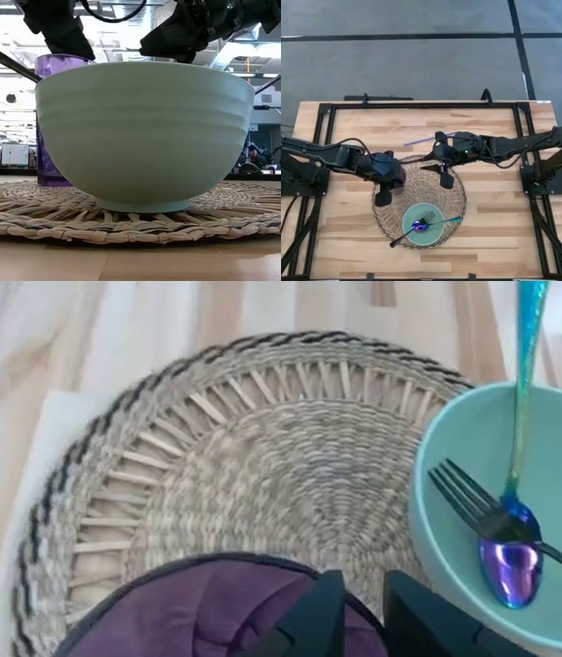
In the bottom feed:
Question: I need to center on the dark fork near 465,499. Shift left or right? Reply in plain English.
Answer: In this image, the dark fork near 465,499 sits on the gripper's right.

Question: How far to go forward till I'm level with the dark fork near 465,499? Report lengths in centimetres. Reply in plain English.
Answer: The remaining forward travel before the fingers are even with the dark fork near 465,499 is 16.4 cm.

